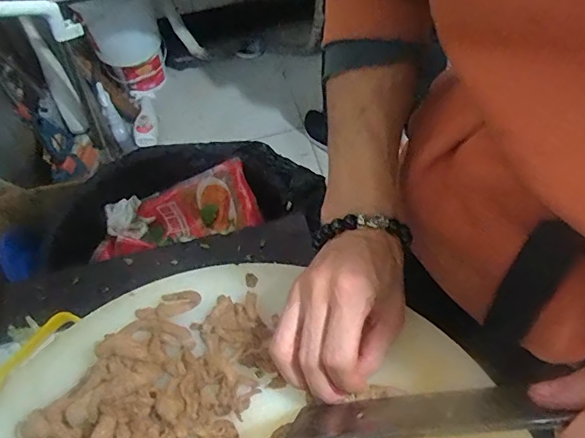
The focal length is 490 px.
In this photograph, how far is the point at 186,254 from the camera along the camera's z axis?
2.490 feet

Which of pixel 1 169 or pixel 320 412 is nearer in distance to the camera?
pixel 320 412

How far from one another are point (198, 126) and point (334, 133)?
4.820ft

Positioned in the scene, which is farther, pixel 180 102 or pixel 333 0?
pixel 180 102

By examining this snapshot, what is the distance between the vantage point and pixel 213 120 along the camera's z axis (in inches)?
70.73

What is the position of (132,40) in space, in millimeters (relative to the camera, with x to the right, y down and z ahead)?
(-548, -613, 1672)

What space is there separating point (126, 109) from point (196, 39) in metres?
0.401

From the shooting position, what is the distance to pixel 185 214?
0.899 metres

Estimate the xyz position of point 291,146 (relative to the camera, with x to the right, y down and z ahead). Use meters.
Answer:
(-0.004, -0.254, 1.702)

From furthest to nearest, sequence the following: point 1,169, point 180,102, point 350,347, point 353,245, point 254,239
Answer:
point 180,102, point 1,169, point 254,239, point 353,245, point 350,347

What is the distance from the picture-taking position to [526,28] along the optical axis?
0.222 metres

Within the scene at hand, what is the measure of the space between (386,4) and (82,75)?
135.0 centimetres

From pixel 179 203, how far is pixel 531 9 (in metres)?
0.757

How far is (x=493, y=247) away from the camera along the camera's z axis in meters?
0.359

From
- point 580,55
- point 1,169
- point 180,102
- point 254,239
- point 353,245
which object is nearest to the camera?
point 580,55

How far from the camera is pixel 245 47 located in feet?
6.275

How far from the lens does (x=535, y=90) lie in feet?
0.790

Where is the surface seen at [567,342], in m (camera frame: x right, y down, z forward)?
(0.191, 0.086, 0.340)

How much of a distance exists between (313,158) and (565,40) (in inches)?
56.33

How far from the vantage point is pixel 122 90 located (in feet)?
5.551

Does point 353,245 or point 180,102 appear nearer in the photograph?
point 353,245

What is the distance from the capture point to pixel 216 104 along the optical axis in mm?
1823

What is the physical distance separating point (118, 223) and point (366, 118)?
0.651m
